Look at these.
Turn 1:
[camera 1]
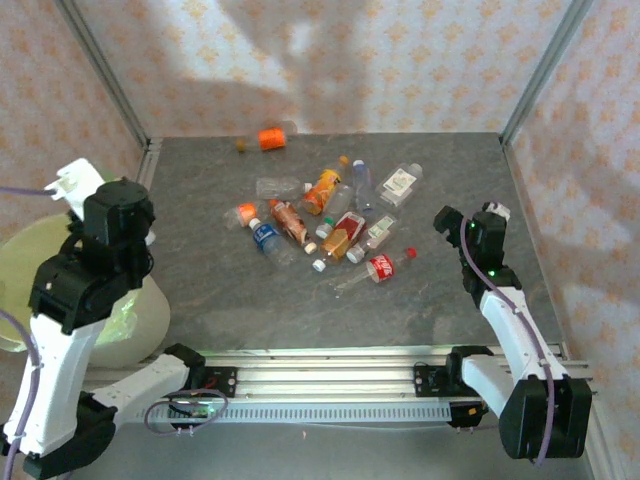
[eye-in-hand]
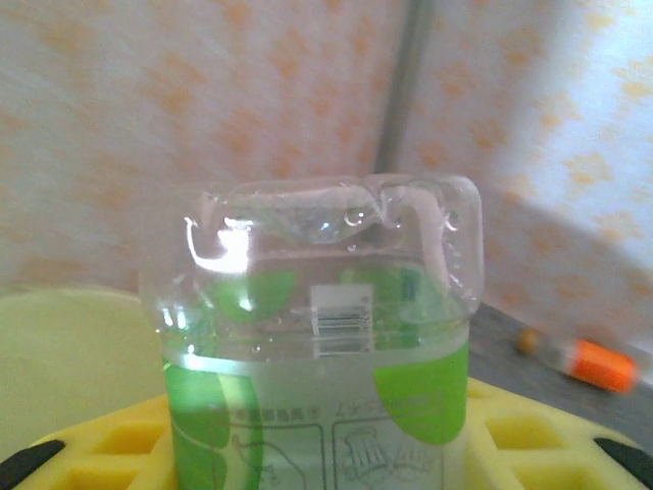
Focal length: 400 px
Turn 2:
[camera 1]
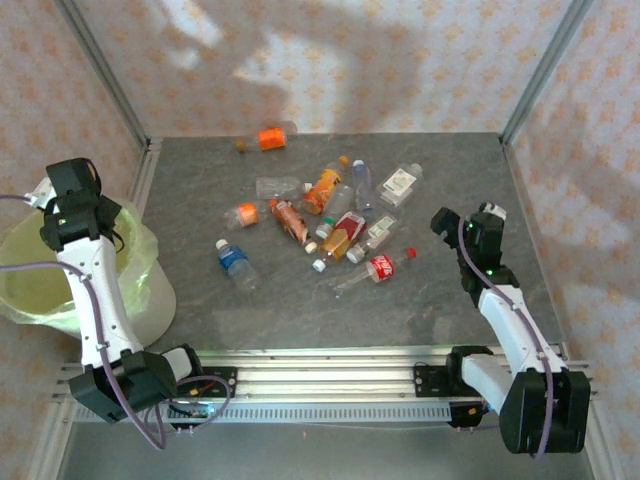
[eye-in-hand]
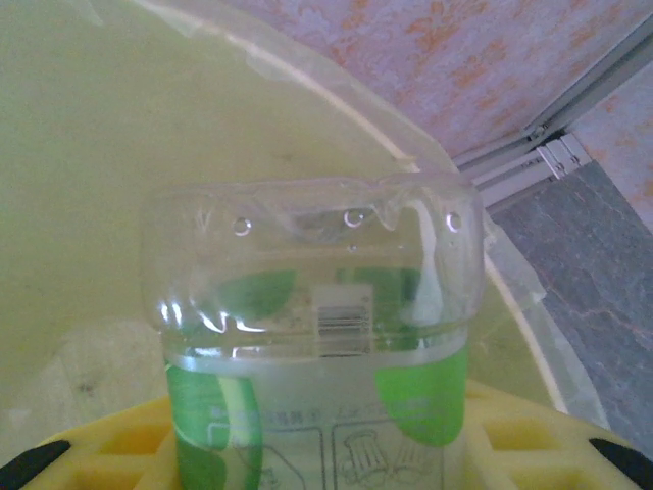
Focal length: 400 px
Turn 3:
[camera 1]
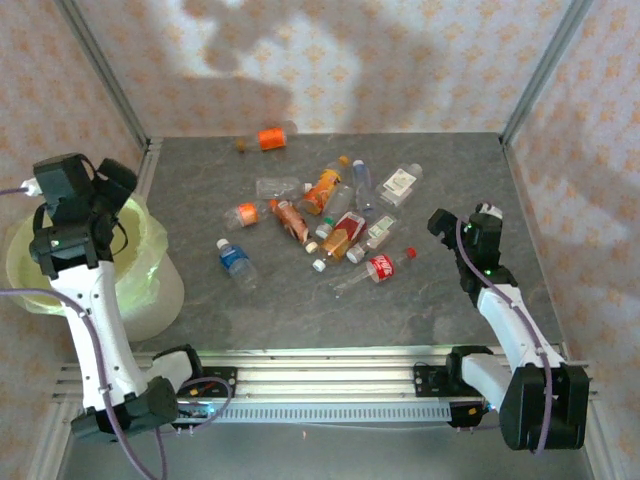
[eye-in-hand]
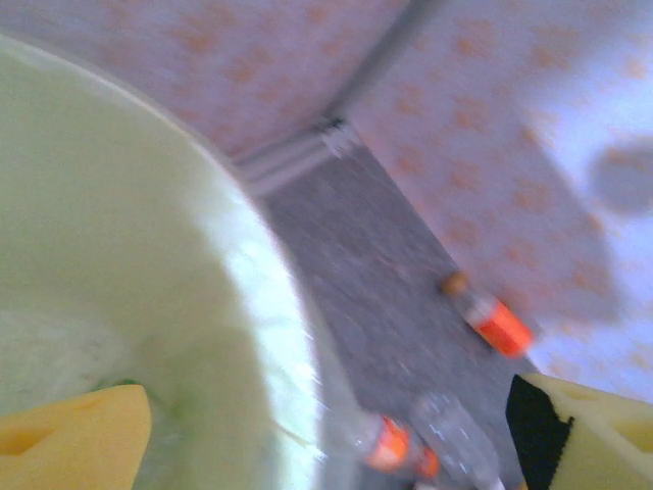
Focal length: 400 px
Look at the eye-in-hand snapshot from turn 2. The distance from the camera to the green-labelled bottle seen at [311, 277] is 0.06 m.
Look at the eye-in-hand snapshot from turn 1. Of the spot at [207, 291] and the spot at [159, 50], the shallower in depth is the spot at [207, 291].
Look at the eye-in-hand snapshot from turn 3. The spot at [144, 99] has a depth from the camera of 0.16 m.
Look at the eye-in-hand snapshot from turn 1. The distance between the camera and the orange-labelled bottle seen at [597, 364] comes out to 0.58 m.
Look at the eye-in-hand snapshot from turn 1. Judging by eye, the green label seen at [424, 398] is 0.06 m from the camera.
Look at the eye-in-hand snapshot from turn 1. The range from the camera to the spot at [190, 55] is 0.32 m.
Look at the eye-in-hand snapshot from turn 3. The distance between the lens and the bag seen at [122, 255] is 0.25 m.
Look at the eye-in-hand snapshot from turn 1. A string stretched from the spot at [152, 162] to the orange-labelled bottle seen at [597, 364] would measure 0.64 m.
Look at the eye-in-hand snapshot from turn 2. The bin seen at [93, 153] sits 0.14 m from the camera.
